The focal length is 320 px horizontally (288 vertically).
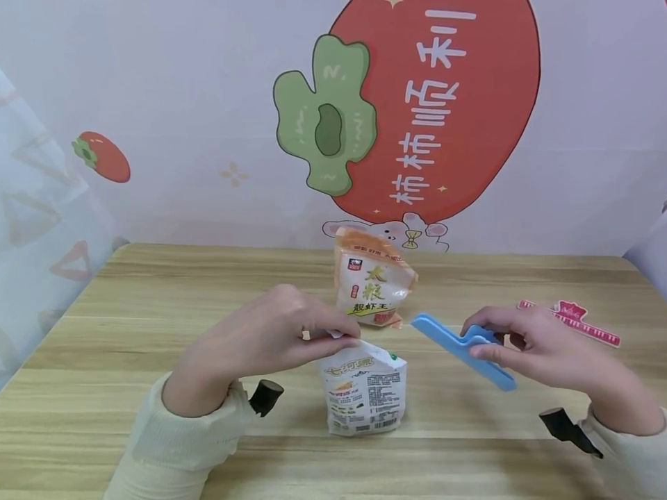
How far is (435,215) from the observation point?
561 mm

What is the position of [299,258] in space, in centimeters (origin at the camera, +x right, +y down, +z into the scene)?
(-6.4, 1.7, 61.4)

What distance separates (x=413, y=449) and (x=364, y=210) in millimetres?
385

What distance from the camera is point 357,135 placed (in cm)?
44.9

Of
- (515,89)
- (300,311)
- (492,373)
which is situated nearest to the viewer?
(300,311)

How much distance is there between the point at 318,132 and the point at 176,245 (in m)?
0.386

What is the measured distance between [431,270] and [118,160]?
54.1 cm

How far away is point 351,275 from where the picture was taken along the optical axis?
455mm

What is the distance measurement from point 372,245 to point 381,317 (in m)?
0.133

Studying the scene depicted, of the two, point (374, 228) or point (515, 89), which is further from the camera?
point (374, 228)

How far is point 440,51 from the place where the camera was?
1.202 feet

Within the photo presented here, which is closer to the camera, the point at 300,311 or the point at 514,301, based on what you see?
the point at 300,311

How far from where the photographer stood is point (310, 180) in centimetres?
50.5

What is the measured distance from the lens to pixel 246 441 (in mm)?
390

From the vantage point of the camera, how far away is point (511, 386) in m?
0.348

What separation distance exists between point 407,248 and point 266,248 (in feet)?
0.897

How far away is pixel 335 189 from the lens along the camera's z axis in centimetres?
51.8

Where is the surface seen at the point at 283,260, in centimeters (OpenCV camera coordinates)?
(-9.3, 2.2, 60.9)

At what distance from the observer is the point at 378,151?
18.63 inches

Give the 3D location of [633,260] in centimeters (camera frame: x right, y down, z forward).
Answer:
(60.0, 2.3, 61.0)

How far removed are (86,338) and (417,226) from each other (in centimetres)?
55.9

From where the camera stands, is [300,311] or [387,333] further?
[387,333]

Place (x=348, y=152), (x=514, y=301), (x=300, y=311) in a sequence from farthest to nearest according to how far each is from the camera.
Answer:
(x=514, y=301) > (x=348, y=152) > (x=300, y=311)
